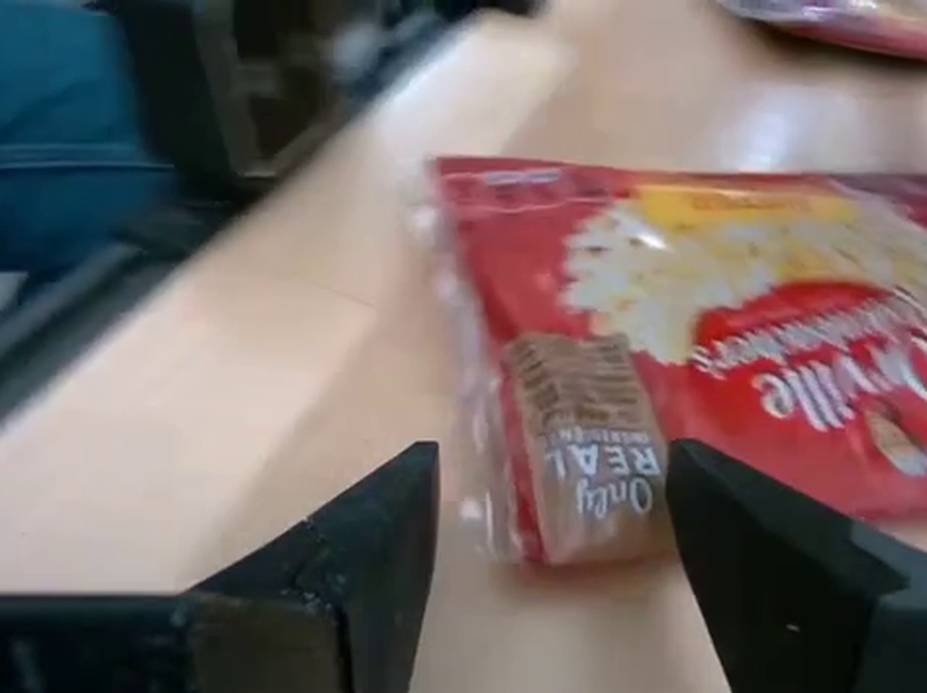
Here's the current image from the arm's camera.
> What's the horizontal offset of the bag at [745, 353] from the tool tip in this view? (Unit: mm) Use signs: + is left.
-41
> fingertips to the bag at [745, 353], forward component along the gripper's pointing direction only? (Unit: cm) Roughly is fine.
2
